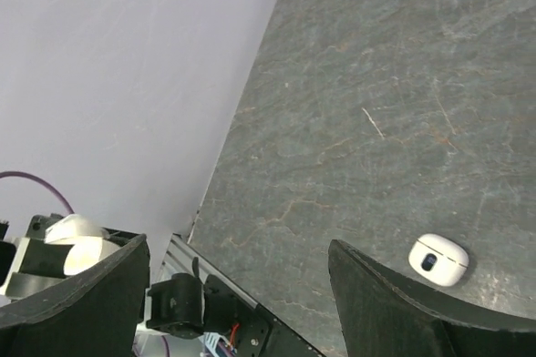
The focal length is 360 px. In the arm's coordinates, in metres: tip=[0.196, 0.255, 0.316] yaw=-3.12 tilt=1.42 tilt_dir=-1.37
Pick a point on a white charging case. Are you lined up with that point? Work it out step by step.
White charging case: at (438, 259)
Spot straight below the gripper: (499, 315)
Gap right in the image ≈ -0.030 m
Gap up in the image ≈ 0.057 m
Image right, in the arm's axes = (cos(yaw), sin(yaw)) = (cos(-3.12), sin(-3.12)) = (-1.000, -0.022)
Image up, in the arm's axes = (-sin(yaw), cos(yaw)) = (0.022, -1.000)
Move = gap right · image right + gap up · image up = -0.030 · (-1.000, -0.022) + 0.057 · (0.022, -1.000) = (0.031, -0.056) m
Target = tip + move = (0.196, 0.255) + (0.031, -0.056) = (0.227, 0.199) m
Distance to move = √(0.031² + (-0.056)²) = 0.064 m
Lined up (within 0.02 m)? 0.064 ≥ 0.02, so no
